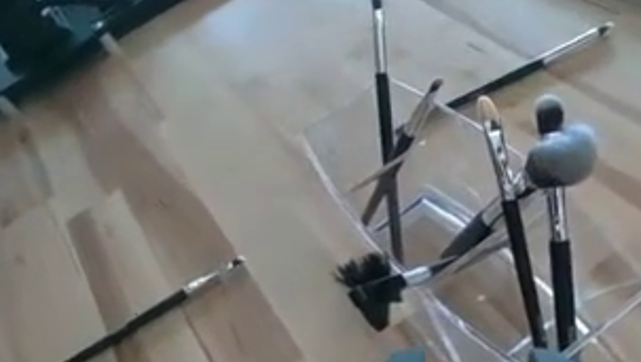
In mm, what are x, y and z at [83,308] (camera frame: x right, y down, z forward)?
(-144, 80, 444)

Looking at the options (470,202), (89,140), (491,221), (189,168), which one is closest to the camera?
(491,221)

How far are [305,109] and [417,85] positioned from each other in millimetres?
84

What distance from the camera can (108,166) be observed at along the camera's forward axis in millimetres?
550

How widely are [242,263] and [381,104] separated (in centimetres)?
13.7

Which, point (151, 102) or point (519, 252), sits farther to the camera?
point (151, 102)

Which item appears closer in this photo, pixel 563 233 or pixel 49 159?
pixel 563 233

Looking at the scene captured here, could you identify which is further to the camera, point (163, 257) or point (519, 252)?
point (163, 257)

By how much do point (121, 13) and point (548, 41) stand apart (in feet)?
1.38

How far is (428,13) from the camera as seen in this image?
1.755 feet

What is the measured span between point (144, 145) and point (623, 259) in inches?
14.53

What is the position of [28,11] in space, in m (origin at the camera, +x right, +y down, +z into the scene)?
(-0.253, -0.147, 0.669)

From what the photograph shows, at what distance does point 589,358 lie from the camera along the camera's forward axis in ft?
0.94

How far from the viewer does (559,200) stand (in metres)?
0.25

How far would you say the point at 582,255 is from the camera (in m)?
0.33

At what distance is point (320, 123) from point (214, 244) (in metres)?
0.11

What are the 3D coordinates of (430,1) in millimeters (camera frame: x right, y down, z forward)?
(87, -139, 546)

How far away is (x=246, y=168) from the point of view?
48.3 centimetres

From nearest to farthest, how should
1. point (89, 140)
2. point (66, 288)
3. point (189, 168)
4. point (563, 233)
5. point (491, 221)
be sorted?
point (563, 233)
point (491, 221)
point (66, 288)
point (189, 168)
point (89, 140)

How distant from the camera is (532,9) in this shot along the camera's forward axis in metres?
0.49

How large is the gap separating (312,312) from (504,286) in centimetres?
10.5

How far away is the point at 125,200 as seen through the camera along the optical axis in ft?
1.68

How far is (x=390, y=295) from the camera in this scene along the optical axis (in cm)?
22.4
